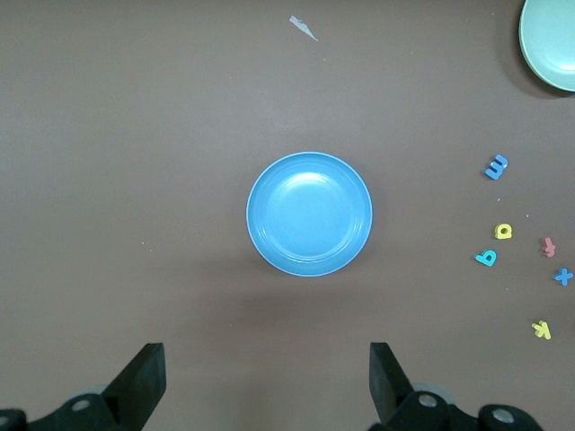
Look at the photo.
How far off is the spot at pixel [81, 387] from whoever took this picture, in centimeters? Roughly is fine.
It's about 60 centimeters away.
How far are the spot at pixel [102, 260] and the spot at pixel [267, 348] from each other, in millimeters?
Just about 314 millimeters.
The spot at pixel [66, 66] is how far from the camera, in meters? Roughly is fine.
I'd say 0.54 meters.
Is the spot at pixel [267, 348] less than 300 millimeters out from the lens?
No
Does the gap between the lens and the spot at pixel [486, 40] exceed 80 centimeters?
No
